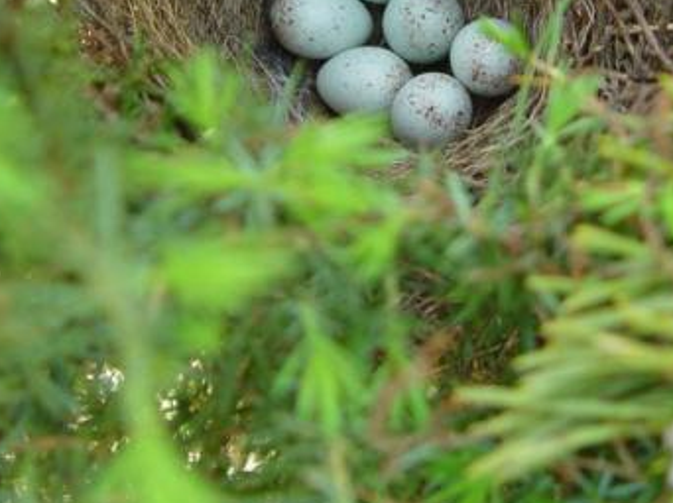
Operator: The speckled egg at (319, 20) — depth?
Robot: 366 millimeters
